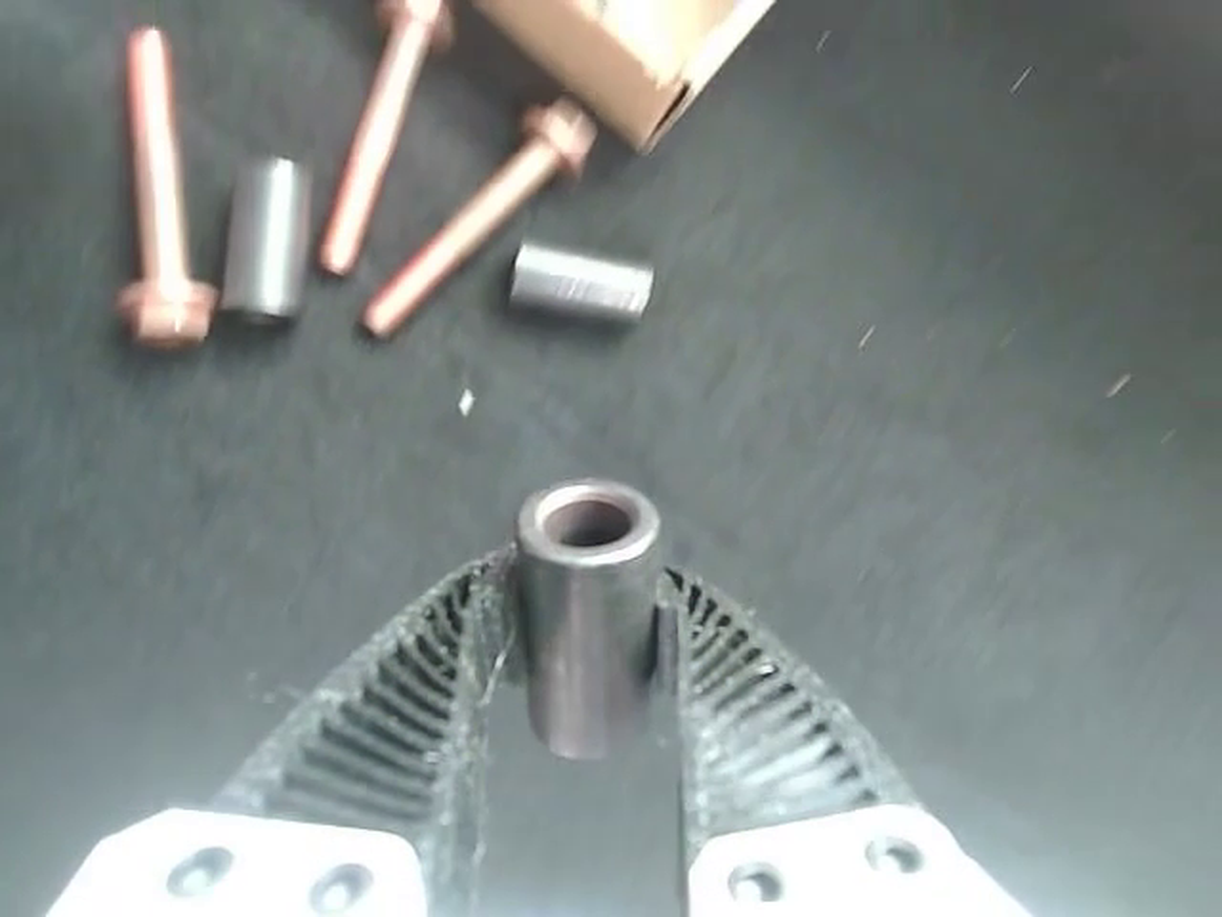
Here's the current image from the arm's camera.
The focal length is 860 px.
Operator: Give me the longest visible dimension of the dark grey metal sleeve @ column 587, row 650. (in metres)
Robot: Best guess, 0.041 metres.
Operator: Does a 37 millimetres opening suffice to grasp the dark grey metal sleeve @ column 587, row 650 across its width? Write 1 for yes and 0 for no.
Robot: 1
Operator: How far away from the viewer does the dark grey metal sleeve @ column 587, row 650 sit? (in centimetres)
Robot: Around 11.6 centimetres.
